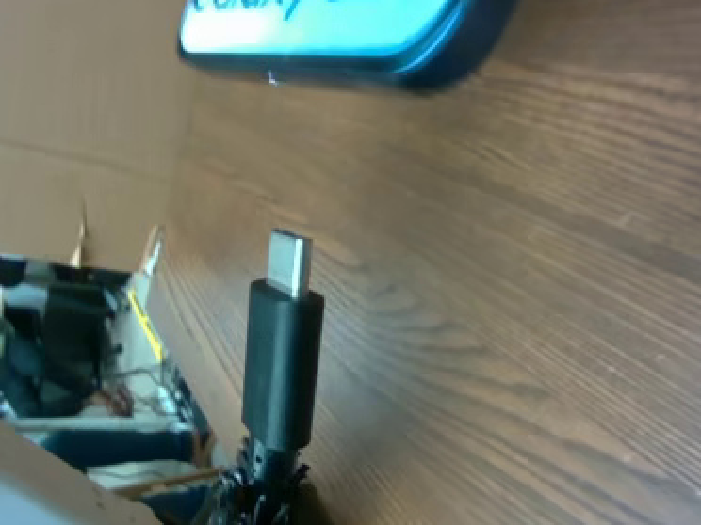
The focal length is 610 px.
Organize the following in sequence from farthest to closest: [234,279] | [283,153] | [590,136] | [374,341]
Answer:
[234,279], [283,153], [374,341], [590,136]

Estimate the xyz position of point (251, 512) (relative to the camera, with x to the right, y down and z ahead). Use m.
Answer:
(-0.013, 0.032, 0.077)

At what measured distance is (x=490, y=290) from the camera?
0.38 m

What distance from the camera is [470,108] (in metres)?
0.41

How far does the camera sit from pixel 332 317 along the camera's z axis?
0.51 m

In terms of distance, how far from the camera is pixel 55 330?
3.28m

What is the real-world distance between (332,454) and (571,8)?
345mm

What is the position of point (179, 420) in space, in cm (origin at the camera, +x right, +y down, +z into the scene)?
(-68.9, 63.8, 238.0)

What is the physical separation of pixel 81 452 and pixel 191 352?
5.303ft

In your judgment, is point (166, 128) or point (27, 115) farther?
point (166, 128)

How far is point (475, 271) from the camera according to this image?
1.279 feet

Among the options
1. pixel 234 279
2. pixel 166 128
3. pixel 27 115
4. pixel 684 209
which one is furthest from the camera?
pixel 166 128

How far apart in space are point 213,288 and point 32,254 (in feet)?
0.94

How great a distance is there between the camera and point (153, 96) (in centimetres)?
80.4

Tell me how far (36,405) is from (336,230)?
105.25 inches

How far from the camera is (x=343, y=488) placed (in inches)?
18.21

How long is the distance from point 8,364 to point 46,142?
8.040 feet

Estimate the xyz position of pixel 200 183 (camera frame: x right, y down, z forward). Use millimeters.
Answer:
(-194, -102, 775)

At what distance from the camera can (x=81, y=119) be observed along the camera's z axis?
76.2cm

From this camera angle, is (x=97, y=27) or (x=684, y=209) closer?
(x=684, y=209)

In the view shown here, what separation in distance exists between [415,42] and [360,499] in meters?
0.43

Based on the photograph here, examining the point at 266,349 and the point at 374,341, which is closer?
the point at 266,349

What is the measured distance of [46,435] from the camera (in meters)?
2.02
